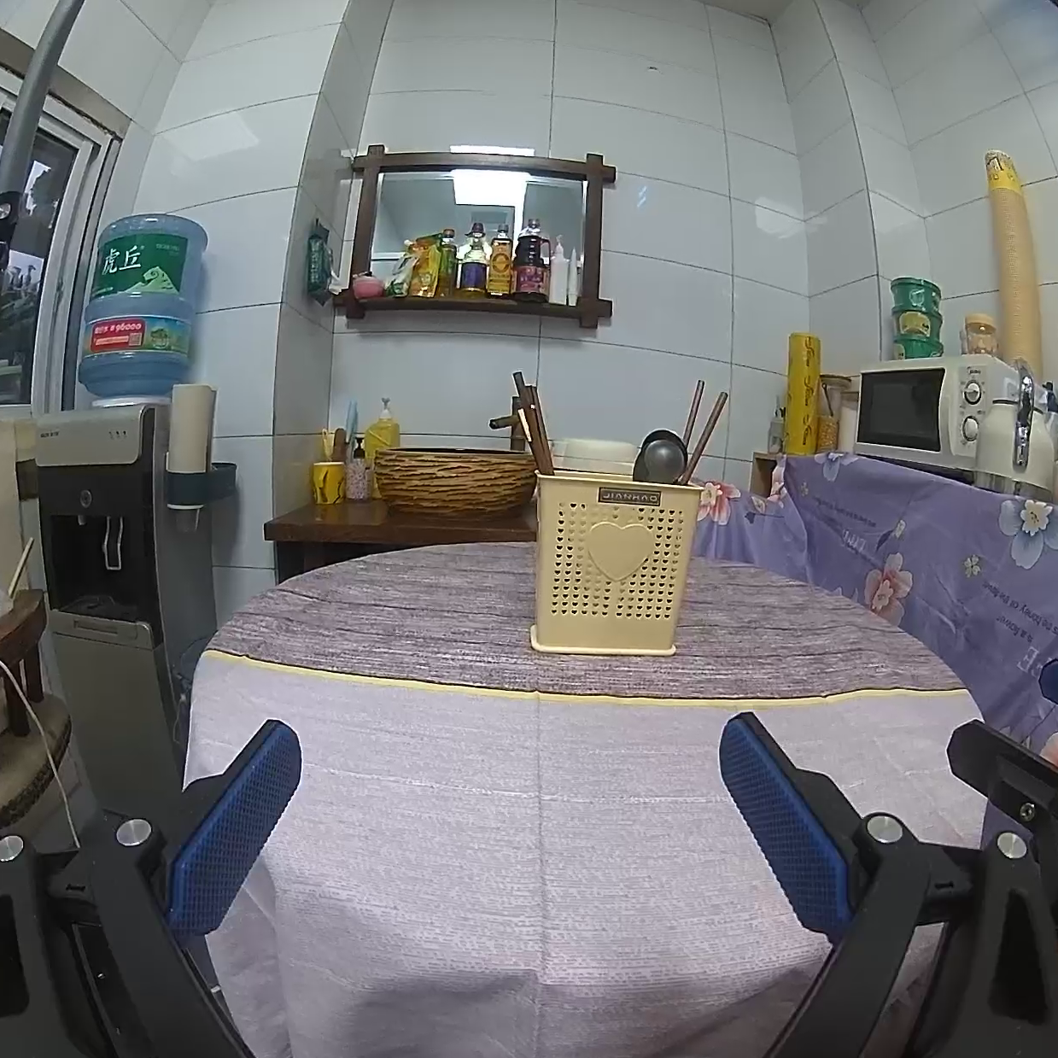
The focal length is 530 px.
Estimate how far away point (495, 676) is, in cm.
40.9
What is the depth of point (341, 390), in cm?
138.1
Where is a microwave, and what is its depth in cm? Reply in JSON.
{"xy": [924, 408], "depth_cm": 83.6}
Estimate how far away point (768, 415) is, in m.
1.455
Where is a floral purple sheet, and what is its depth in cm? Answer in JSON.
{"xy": [957, 566], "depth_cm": 65.4}
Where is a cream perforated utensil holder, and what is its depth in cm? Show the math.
Pixel: (616, 540)
Endpoints: (537, 561), (688, 568)
Size in the image = √((688 − 537)² + (568 − 561)²) = 151 px
True size ≈ 13.2 cm
Depth = focal length × true size ÷ size in the image = 530 × 13.2 ÷ 151 = 46.3 cm
